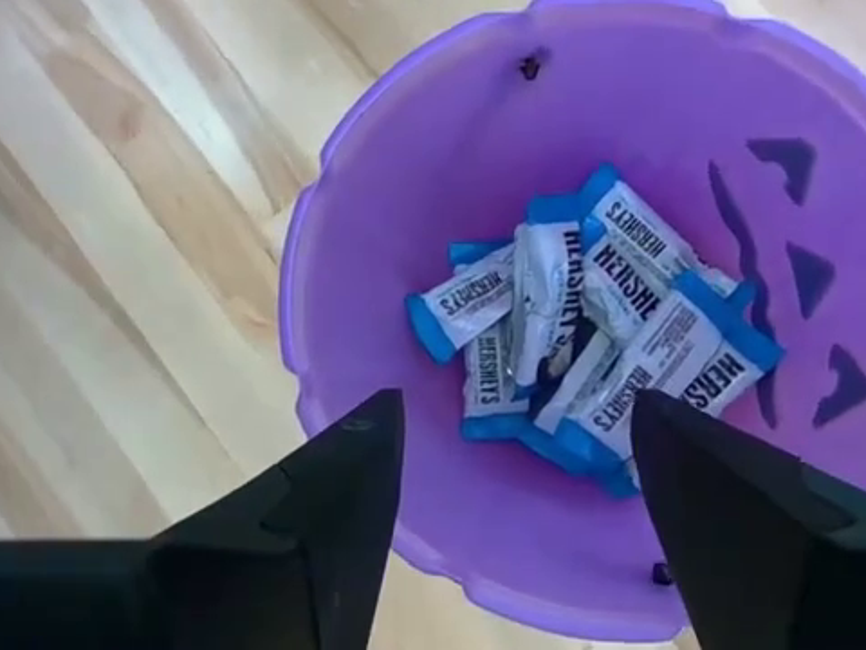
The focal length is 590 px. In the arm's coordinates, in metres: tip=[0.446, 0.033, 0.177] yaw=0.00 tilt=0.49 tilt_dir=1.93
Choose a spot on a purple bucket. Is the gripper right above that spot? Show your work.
Purple bucket: pixel (751, 134)
Spot straight below the gripper: (567, 395)
Offset right in the image ≈ 0.063 m
Offset up in the image ≈ 0.086 m
Image right, in the arm's axes = (cos(yaw), sin(yaw)) = (cos(0.00), sin(0.00)) = (1.000, 0.000)
Image up, in the arm's axes = (-sin(yaw), cos(yaw)) = (0.000, 1.000)
Move = offset right * image right + offset up * image up = 0.063 * (1.000, 0.000) + 0.086 * (0.000, 1.000) = (0.063, 0.086) m
Target = tip + move = (0.446, 0.033) + (0.063, 0.086) = (0.509, 0.119) m
Length of the move = sqrt(0.063^2 + 0.086^2) = 0.107 m
Lined up (within 0.02 m)? 0.107 >= 0.02, so no
